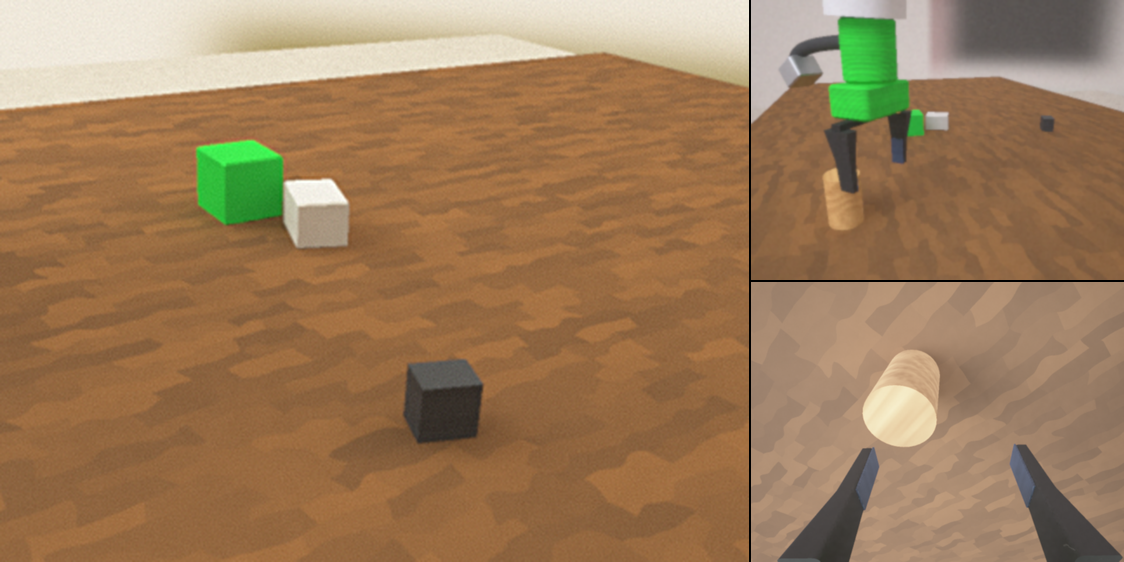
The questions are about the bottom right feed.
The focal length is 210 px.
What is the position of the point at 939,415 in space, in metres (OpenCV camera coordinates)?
(0.002, -0.005, 0.159)

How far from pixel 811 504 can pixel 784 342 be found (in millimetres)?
179

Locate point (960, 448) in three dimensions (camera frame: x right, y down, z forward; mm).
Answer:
(19, 22, 177)

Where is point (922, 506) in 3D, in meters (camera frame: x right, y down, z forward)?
(-0.016, 0.090, 0.226)

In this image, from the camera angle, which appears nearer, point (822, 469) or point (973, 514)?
point (822, 469)

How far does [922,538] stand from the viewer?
0.869 ft

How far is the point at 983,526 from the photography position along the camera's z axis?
0.243 m

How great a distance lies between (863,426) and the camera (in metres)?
0.167

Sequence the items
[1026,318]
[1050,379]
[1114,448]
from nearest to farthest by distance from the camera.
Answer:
1. [1026,318]
2. [1050,379]
3. [1114,448]

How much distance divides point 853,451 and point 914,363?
0.359 feet

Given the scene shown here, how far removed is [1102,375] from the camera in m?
0.136

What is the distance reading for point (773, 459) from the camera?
7.61 inches

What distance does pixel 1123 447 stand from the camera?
0.170 metres

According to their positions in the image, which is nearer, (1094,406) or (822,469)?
(1094,406)

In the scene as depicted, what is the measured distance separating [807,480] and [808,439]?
2.19 inches

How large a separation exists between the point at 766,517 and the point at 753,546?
9.3cm

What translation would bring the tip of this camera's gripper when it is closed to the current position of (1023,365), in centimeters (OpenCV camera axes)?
(5.1, -5.5, 1.8)

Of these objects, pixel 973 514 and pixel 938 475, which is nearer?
pixel 938 475

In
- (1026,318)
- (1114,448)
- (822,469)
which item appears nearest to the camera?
(1026,318)

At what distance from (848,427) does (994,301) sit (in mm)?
135

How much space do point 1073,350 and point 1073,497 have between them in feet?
0.493

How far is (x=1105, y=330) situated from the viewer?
0.398 feet

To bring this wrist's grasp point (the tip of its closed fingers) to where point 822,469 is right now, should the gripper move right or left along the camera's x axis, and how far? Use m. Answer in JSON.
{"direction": "left", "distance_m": 0.111}

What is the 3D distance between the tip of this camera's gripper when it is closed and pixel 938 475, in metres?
0.087

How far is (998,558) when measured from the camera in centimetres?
28.9

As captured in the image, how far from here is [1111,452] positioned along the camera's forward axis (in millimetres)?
173

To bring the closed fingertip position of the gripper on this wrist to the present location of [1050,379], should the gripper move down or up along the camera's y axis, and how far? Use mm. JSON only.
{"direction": "up", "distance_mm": 47}
